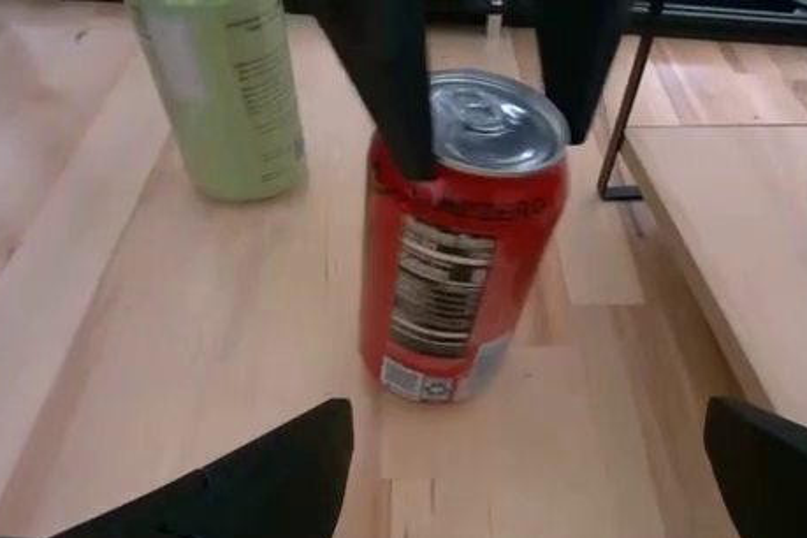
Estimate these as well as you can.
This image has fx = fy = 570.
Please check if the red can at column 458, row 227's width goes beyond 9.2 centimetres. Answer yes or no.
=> No.
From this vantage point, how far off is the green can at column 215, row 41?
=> 24.5 centimetres.
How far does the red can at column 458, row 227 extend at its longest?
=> 12.4 centimetres.
